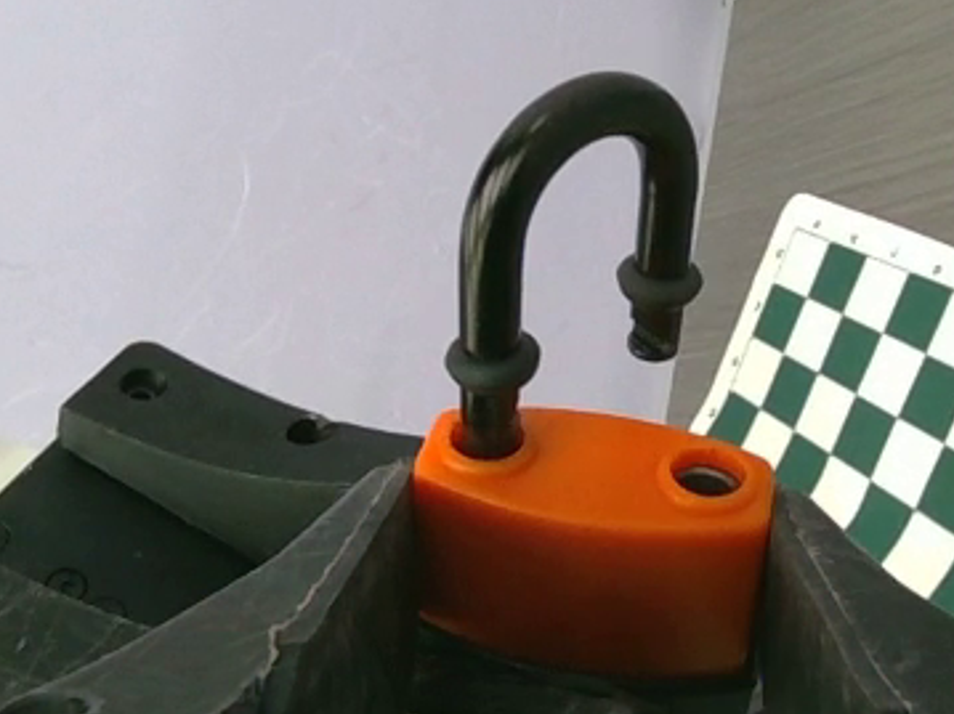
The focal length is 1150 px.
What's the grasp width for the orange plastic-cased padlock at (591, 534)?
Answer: 40 mm
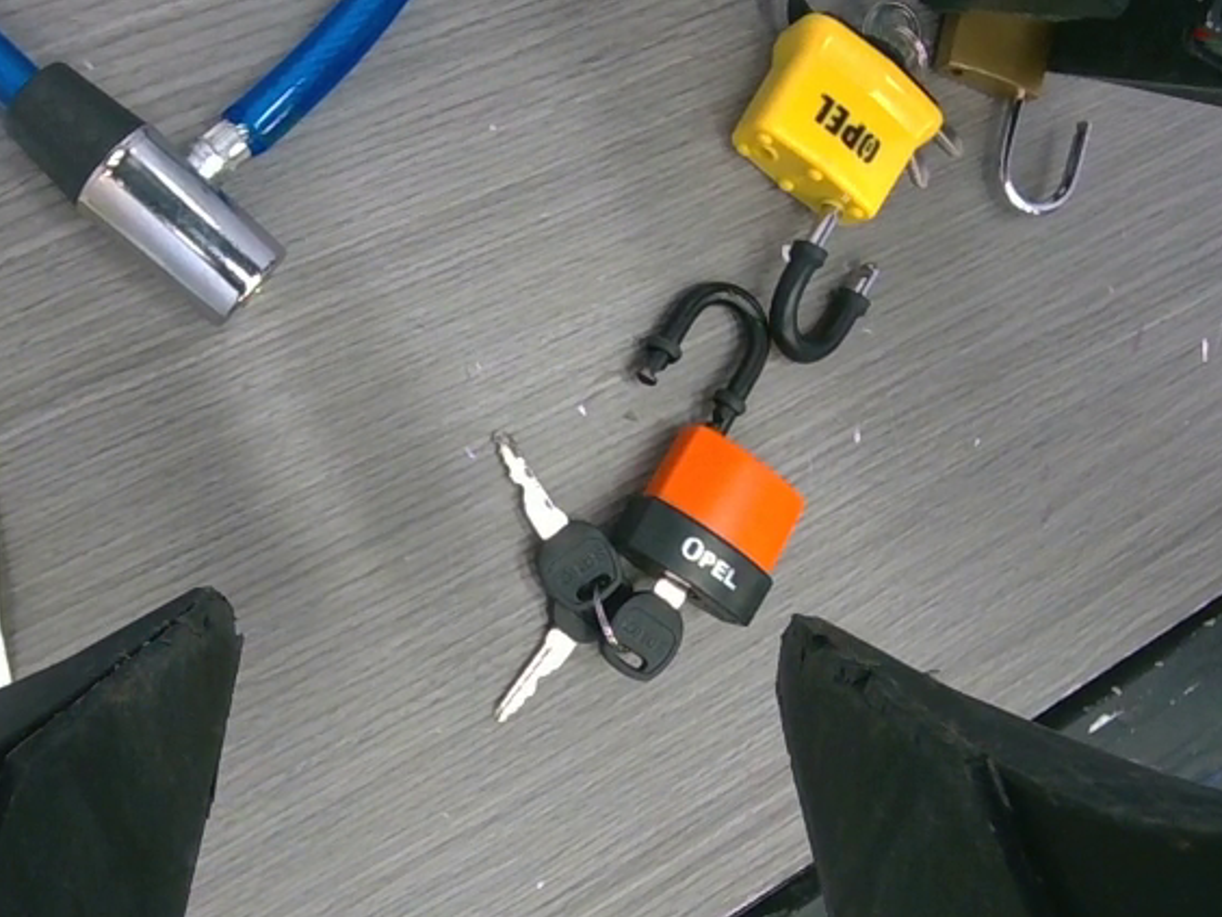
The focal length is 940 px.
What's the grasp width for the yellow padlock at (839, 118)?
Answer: 46 mm
